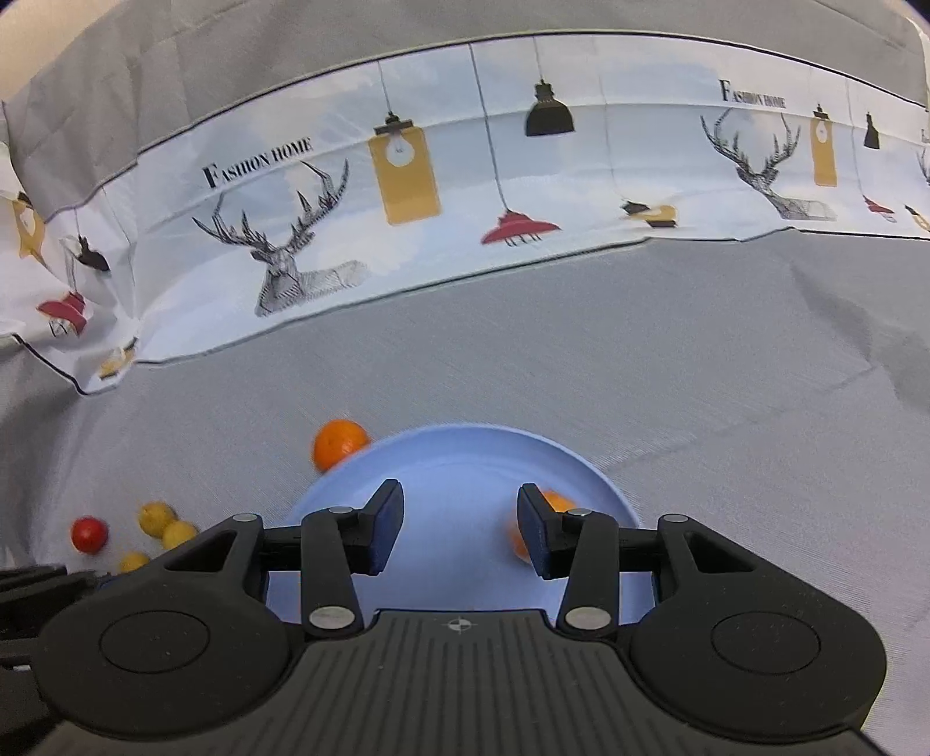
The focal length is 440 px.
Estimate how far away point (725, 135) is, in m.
0.407
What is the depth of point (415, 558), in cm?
22.0
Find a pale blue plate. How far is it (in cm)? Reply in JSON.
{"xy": [465, 460], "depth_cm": 24.7}
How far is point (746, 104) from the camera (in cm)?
37.8
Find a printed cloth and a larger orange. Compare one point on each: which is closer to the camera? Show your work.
Printed cloth: pixel (407, 192), depth: about 44.1 cm
Larger orange: pixel (339, 444), depth: about 25.6 cm
Compare the depths: 25.6 < 44.1
Answer: larger orange
